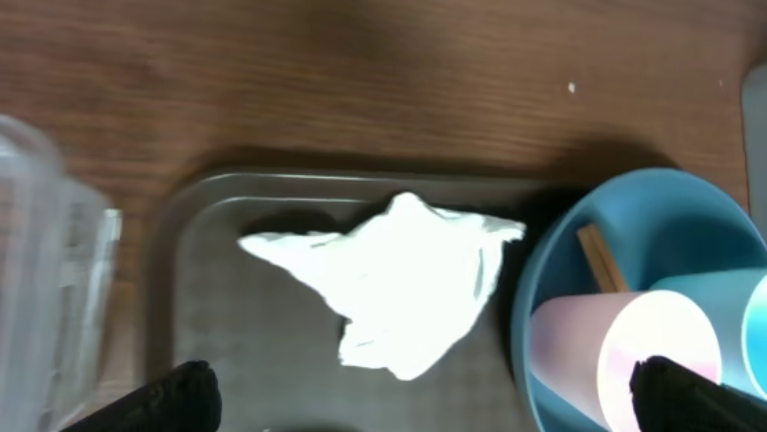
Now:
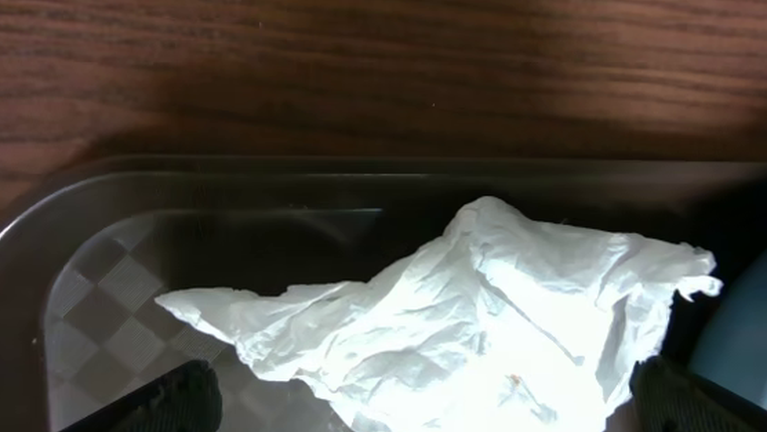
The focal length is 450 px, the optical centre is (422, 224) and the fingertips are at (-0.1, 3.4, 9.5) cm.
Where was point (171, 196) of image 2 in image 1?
[248, 188]
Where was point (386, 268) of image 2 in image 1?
[355, 227]
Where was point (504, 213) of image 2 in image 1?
[417, 201]
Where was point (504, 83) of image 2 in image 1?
[417, 138]
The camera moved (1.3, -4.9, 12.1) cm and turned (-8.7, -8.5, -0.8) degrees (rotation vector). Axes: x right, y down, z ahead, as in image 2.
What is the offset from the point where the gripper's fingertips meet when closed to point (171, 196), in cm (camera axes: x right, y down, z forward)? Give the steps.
Same point in image 1: (248, 188)
Lens distortion: small
Without the rotation = (248, 188) rotated by (8.7, 8.5, 0.8) degrees = (319, 119)
Parallax in x = 319 - 171 = 148 px
Pixels from centre = 319 - 422 = -103 px
Depth = (focal length × move right - pixels from centre × move ahead) / parallax = (450 × 1.3 - (-103) × 12.1) / 148 = (585 - (-1246.3)) / 148 = 1831.3 / 148 = 12.4 cm
Right of the camera = (x - centre x) × depth / focal length = (171 - 422) × 12.4 / 450 = -6.9 cm
Down from the camera = (y - centre y) × depth / focal length = (196 - 224) × 12.4 / 450 = -0.8 cm
From the fingertips = (right, down, depth) - fingertips = (-6.9, -0.8, 12.4) - (-0.1, 3.4, 9.5) = (-6.8, -4.2, 2.9) cm
Between the fingers? no
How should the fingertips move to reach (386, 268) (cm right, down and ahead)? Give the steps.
Same point in image 1: (355, 227)
Lens distortion: small
Without the rotation = (355, 227) rotated by (8.7, 8.5, 0.8) degrees = (422, 158)
Parallax in y = 158 - 268 = -110 px
Pixels from centre = 158 - 224 = -66 px
Depth = (focal length × move down - pixels from centre × move ahead) / parallax = (450 × (-4.9) - (-66) × 12.1) / (-110) = (-2205 - (-798.6)) / (-110) = -1406.4 / (-110) = 12.8 cm
Right of the camera = (x - centre x) × depth / focal length = (386 - 422) × 12.8 / 450 = -1.0 cm
Down from the camera = (y - centre y) × depth / focal length = (268 - 224) × 12.8 / 450 = 1.3 cm
From the fingertips = (right, down, depth) - fingertips = (-1.0, 1.3, 12.8) - (-0.1, 3.4, 9.5) = (-0.9, -2.1, 3.3) cm
Between the fingers? no
